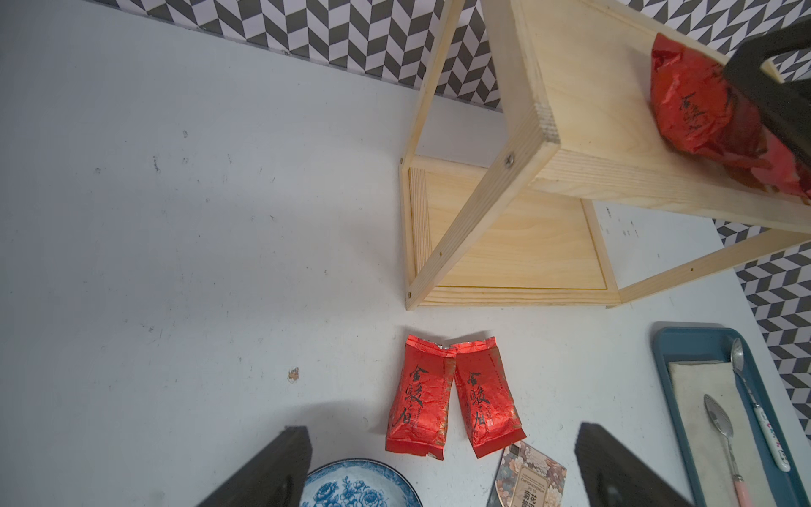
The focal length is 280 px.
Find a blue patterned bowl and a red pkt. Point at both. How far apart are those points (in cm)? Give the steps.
Blue patterned bowl: pixel (350, 483), depth ≈ 23.3 cm
Red pkt: pixel (418, 416), depth ≈ 25.8 cm
Difference in the image plane ≈ 6.8 cm
Depth difference = 25.8 − 23.3 = 2.5 cm
Straight-line distance = √(difference in the image plane² + depth difference²) = √(6.8² + 2.5²) = 7.2 cm
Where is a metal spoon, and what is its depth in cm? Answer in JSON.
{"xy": [736, 354], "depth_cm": 45.3}
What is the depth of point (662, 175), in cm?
16.4
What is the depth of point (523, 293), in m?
0.346
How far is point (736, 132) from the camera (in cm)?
18.0
